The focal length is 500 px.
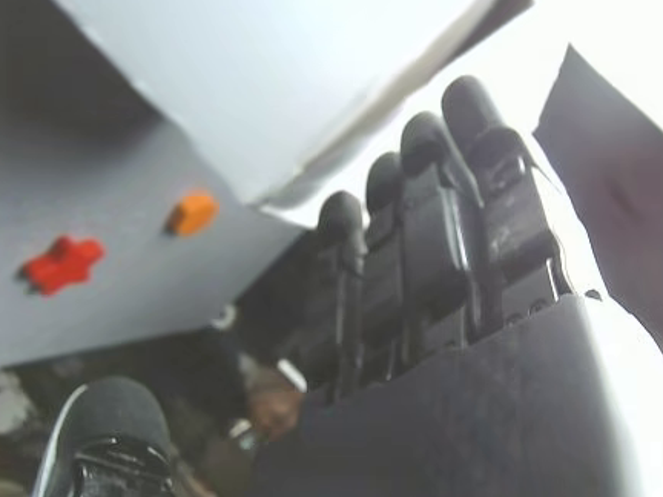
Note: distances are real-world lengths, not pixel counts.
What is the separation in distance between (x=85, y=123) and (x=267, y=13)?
0.206 metres

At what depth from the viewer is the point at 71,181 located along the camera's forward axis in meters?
0.367

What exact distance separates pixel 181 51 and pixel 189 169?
28.4 cm

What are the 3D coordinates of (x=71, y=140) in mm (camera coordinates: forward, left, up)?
(337, 165, 68)

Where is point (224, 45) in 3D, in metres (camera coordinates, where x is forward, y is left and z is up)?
(0.180, 0.036, 0.068)

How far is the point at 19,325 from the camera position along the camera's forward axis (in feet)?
1.507

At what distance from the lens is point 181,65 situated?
18.4 cm

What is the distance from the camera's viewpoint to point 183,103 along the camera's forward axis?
0.183m

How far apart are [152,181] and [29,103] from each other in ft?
0.475

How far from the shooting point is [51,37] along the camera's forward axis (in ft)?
0.896

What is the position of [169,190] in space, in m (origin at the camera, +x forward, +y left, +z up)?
(0.463, 0.144, 0.050)

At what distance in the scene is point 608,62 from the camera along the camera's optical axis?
44.6 centimetres

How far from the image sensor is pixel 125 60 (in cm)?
19.0

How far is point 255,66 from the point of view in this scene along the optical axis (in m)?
0.176

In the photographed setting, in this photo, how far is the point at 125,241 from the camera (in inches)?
18.83
